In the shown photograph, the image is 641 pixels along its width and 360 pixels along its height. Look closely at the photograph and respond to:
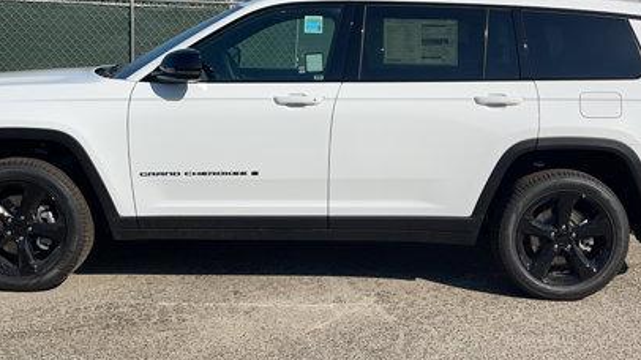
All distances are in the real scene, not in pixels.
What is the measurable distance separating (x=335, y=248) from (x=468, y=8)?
2047 millimetres

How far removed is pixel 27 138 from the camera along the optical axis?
486cm

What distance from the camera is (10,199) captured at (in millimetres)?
5005

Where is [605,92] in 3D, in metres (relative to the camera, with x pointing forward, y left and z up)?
(4.84, -1.66, 0.51)

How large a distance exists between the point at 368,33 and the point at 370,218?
1.09 metres

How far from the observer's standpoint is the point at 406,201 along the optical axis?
16.1ft

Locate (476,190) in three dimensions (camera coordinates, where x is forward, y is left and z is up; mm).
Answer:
(4905, -915, -60)

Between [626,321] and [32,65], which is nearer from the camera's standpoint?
[626,321]

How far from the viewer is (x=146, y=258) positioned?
19.0 feet

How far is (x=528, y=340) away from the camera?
441cm

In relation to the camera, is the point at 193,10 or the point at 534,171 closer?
the point at 534,171

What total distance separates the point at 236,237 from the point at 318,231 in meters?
0.49

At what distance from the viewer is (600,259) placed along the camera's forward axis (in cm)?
502

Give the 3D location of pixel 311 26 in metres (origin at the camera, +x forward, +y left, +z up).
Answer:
(5.03, 0.05, 0.93)

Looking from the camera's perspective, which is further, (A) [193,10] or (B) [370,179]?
(A) [193,10]

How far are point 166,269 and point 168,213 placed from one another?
744 mm

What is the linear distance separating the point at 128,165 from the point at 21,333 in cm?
110

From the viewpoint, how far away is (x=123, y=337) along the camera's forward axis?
172 inches

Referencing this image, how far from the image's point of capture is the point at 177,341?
432 cm

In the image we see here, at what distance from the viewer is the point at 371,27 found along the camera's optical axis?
4926mm

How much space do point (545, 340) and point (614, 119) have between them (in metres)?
1.37
